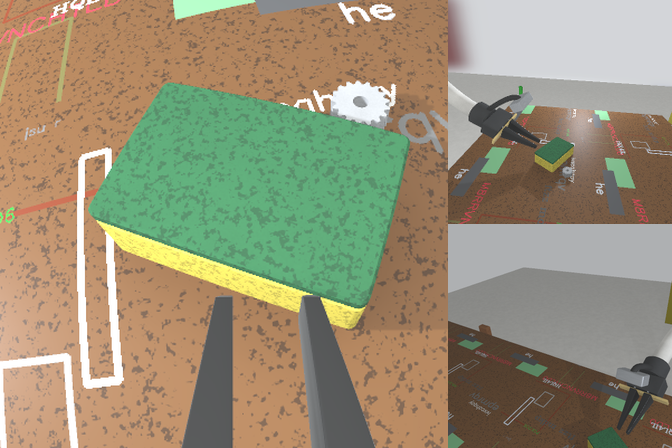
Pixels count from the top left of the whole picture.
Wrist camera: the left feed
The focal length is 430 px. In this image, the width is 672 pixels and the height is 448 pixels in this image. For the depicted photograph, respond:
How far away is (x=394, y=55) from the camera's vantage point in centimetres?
20.9

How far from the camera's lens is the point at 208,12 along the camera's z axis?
247 millimetres

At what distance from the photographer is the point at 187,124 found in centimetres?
16.1

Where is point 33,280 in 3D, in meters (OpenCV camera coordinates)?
(-0.086, 0.025, 0.182)

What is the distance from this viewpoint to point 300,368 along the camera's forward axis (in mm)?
148

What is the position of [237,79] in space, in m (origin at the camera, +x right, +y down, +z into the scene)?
(0.007, -0.076, 0.216)

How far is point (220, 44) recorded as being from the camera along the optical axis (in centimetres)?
23.1

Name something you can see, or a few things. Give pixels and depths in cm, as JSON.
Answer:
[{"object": "sponge", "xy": [257, 197], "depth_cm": 14.2}, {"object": "gear", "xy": [361, 99], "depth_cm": 18.5}]

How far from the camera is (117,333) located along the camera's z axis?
165 millimetres

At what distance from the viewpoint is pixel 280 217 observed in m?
0.137

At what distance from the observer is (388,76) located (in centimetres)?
20.2
